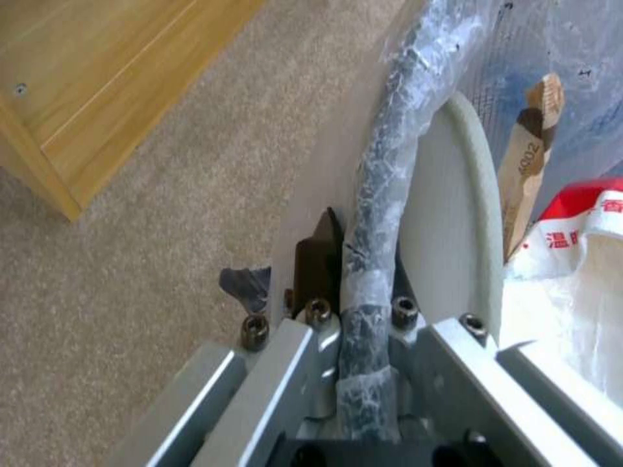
Ranking the surface at (x=65, y=25) and the surface at (x=121, y=397) by distance from the camera, which comes out farther?
the surface at (x=65, y=25)
For this image, determine the depth of the surface at (x=83, y=449). Answer in cm.
about 31.1 centimeters
Quick one: depth of the surface at (x=77, y=59)? Answer in cm.
about 38.3 centimeters
What's the camera's distance to the surface at (x=69, y=209)? Answer in cm.
about 39.1 centimeters
Can you tell me whether the surface at (x=108, y=253) or the surface at (x=139, y=394) is closer to the camera?
the surface at (x=139, y=394)
